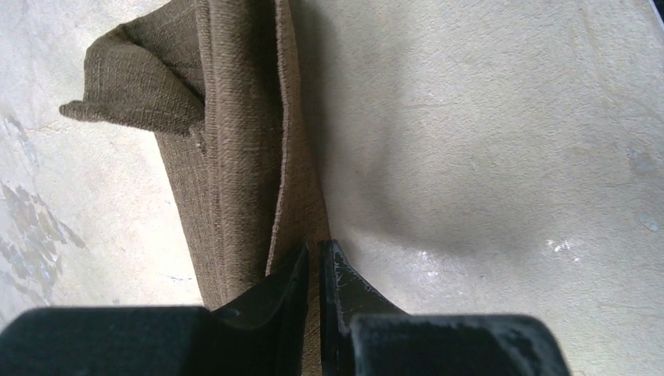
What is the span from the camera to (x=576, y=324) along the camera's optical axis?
5.11 inches

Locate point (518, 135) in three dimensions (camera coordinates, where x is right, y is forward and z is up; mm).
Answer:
(64, 119, 20)

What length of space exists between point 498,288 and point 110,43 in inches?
8.33

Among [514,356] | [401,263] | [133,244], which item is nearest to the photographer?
[514,356]

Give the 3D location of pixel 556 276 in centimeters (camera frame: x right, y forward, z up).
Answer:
(8.4, 12.8, -3.3)

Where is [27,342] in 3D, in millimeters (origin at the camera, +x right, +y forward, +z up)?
(-31, 33, -15)

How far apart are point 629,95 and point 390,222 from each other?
3.65 inches

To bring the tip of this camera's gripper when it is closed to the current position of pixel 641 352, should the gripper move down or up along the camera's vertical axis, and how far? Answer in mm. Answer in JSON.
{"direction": "down", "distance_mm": 34}

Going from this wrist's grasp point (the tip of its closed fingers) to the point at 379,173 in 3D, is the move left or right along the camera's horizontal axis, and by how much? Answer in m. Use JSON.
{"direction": "right", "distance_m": 0.026}

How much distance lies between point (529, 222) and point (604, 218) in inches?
0.90

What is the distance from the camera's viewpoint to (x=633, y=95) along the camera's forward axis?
0.102 metres

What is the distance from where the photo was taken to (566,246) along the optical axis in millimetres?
123

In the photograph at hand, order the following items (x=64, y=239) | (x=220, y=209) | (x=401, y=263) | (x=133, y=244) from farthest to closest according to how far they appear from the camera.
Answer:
(x=64, y=239) > (x=133, y=244) > (x=401, y=263) > (x=220, y=209)

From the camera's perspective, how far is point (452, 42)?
11.8 cm

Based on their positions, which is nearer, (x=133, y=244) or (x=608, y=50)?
(x=608, y=50)

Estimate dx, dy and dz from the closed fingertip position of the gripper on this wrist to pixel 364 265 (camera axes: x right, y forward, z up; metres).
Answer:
(0.021, 0.015, -0.011)

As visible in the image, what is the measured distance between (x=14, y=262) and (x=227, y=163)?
1.262ft

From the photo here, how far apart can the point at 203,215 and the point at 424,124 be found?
12.3 cm

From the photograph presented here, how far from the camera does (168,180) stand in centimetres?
20.6

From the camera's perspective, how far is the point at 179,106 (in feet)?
0.503

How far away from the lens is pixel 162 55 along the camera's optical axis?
16.5 cm

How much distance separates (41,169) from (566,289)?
1.176ft

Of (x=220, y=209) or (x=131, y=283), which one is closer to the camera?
(x=220, y=209)

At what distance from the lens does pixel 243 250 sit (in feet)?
0.427

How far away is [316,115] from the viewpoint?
0.491 ft

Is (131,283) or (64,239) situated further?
(64,239)

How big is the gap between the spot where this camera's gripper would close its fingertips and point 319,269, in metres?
0.018
